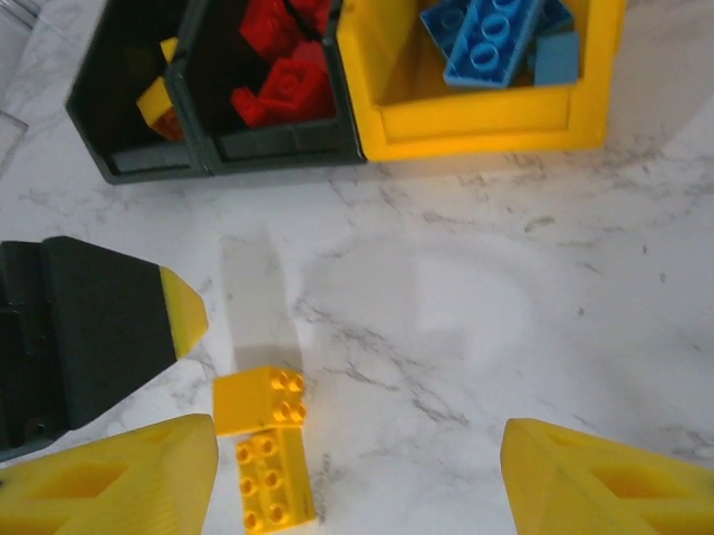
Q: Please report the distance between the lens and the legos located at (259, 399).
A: 9.0 inches
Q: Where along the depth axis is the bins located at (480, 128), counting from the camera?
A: 8.4 inches
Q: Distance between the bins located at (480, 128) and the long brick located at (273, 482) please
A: 8.1 inches
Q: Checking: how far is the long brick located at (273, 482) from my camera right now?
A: 8.8 inches
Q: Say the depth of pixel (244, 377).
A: 9.4 inches
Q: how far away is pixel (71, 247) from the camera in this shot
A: 5.5 inches
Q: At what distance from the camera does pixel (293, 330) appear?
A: 10.7 inches
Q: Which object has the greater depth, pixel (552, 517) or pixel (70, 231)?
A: Pixel (70, 231)
